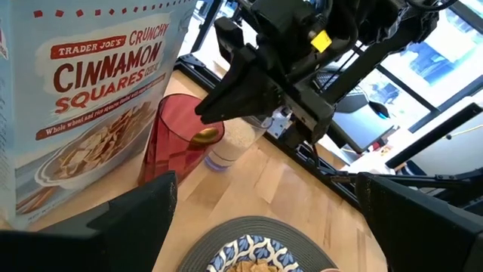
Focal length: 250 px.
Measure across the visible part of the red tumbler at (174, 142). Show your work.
Physical size ≈ 7.7 cm
Endpoints: (150, 136), (207, 152)
Size in the image = √((207 − 150)² + (152 − 136)²) = 59 px
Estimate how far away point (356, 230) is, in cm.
61.0
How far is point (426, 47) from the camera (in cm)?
283.9
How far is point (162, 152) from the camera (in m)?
0.31
